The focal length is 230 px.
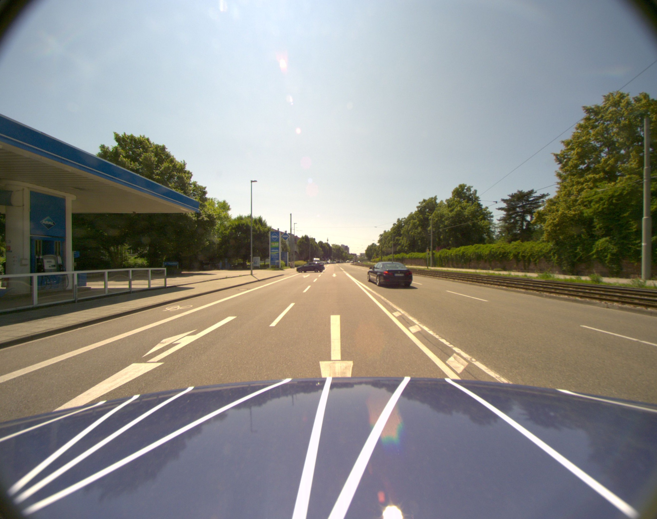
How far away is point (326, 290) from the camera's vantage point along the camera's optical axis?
12.9m

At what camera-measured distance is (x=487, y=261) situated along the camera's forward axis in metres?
30.9

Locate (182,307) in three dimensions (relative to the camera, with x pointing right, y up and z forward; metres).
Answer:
(-5.72, -1.74, 8.97)

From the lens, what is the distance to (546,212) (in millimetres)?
22924

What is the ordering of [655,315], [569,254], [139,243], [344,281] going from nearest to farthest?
[655,315]
[344,281]
[569,254]
[139,243]

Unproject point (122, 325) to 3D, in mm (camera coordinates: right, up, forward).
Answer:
(-5750, -1757, 6400)

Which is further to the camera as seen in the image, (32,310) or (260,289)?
(260,289)

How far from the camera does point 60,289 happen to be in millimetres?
10663

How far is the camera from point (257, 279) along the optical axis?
21.4m

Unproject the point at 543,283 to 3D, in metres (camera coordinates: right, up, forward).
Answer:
(13.25, -1.31, 14.33)

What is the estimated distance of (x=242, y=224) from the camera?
44507 millimetres

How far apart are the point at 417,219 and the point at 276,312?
192 ft

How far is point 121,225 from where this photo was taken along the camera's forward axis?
24.8 meters

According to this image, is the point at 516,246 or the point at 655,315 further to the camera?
the point at 516,246

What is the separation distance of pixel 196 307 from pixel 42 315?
395 centimetres

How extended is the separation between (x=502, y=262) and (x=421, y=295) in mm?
25064

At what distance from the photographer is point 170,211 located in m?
14.5

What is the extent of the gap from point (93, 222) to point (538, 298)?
36.6 m

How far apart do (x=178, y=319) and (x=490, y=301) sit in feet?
34.9

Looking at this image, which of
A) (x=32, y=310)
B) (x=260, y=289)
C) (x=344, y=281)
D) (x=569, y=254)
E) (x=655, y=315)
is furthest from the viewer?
(x=569, y=254)

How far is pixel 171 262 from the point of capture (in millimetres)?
39834

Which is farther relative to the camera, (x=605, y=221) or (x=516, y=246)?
(x=516, y=246)

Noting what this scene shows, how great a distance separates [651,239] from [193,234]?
4237cm
